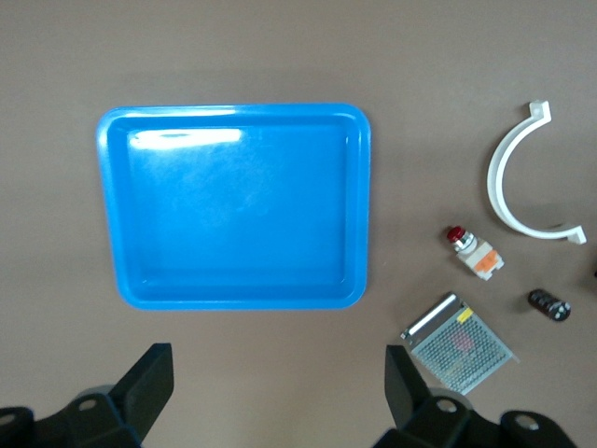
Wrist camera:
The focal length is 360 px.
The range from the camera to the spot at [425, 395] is 0.115 meters.
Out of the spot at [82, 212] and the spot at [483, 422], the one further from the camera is the spot at [82, 212].
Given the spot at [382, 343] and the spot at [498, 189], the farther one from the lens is the spot at [382, 343].
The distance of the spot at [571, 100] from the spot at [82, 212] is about 0.657 meters.
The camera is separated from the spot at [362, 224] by 0.466 meters.
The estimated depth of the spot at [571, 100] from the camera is 0.457 meters.
